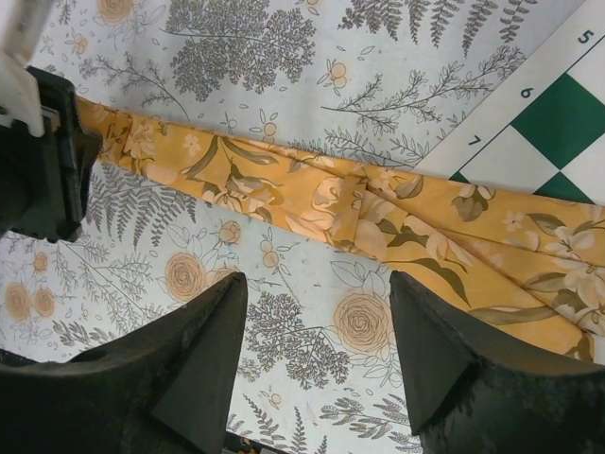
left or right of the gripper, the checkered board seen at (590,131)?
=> right
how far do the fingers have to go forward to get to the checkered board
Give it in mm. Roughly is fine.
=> 95
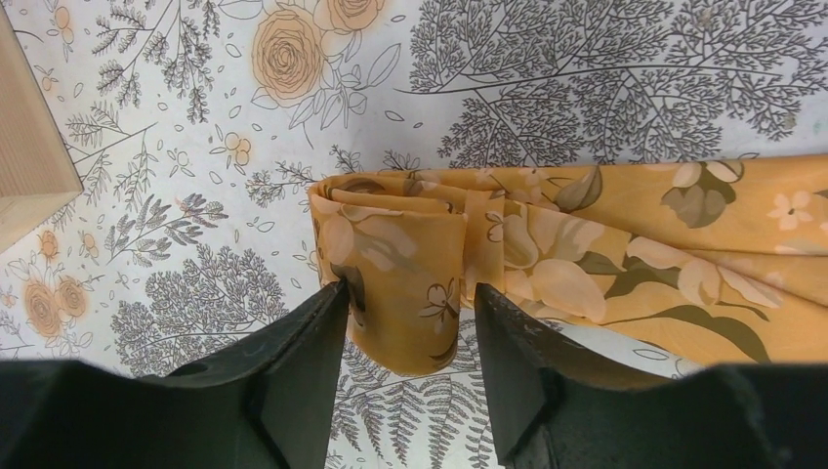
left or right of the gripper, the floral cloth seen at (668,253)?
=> right
